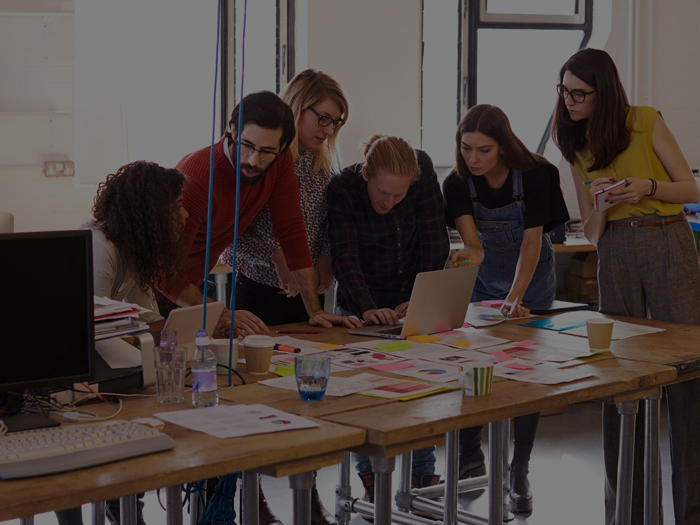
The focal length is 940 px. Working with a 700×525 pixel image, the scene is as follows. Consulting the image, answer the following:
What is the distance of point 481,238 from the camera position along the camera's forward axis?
10.6 feet

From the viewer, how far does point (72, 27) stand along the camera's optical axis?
15.4 ft

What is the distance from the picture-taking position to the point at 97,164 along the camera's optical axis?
479 cm

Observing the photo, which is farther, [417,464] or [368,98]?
[368,98]

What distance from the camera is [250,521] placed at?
2050 mm

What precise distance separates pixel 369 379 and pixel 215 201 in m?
0.85

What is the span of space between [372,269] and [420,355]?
669mm

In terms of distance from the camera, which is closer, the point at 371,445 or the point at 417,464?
the point at 371,445

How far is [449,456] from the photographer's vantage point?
2.68 metres

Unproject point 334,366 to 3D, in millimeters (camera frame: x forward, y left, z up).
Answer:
(2207, 37, -245)

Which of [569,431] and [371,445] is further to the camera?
[569,431]

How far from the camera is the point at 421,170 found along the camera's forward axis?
297cm

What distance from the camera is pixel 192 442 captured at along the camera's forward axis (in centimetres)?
159

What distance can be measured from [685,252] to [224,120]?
10.2 ft

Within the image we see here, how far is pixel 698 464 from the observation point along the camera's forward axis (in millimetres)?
2676

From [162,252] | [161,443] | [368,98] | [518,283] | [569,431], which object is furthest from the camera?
[368,98]

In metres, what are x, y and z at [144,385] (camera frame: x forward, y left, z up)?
(2.00, 0.43, -0.26)

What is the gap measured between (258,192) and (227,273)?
180 cm

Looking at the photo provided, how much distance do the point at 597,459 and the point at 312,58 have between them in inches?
99.3

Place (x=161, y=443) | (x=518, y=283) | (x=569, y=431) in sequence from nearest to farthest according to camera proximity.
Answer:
(x=161, y=443), (x=518, y=283), (x=569, y=431)

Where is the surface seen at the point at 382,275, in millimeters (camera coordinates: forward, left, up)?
(2971, -103, -42)

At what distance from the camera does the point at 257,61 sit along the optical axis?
530 centimetres

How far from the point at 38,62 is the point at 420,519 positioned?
10.0 ft
